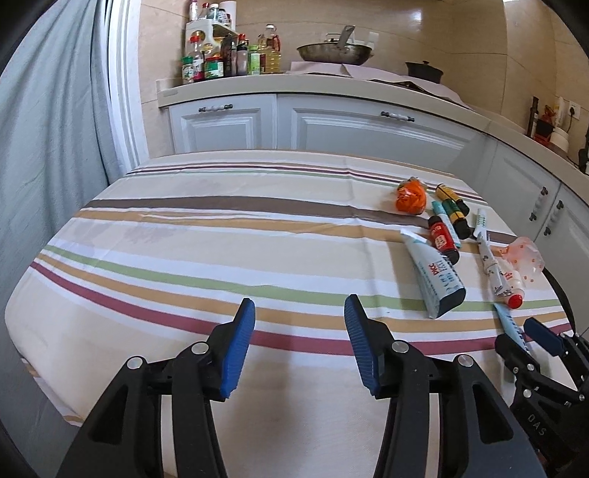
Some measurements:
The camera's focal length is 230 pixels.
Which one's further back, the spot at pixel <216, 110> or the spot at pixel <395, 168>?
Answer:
spot at pixel <216, 110>
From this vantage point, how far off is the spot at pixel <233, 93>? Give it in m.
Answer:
0.615
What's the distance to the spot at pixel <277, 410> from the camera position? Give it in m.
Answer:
0.106
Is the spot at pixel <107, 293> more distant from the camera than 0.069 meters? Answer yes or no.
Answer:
Yes
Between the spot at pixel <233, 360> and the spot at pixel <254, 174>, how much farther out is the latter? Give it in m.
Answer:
0.285
